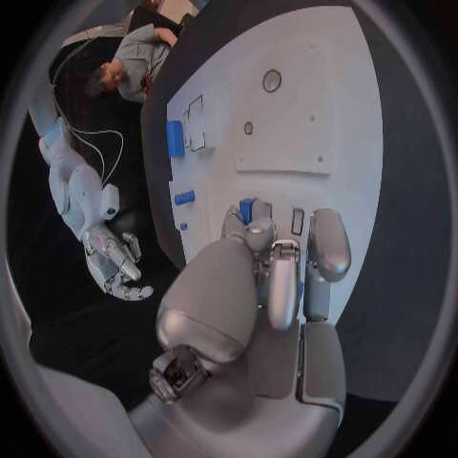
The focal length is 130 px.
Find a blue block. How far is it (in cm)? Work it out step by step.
Position in the image: (176, 145)
Endpoints: (173, 120), (176, 156)
Apparent span = sqrt((176 - 173)^2 + (156 - 120)^2) = 36 px
Real span: about 5.9 cm
Distance from the camera = focal length * real span / apparent span = 130 * 5.9 / 36 = 21.3 cm
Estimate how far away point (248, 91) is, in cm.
11.8
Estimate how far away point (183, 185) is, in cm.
25.4
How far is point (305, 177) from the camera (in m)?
0.111
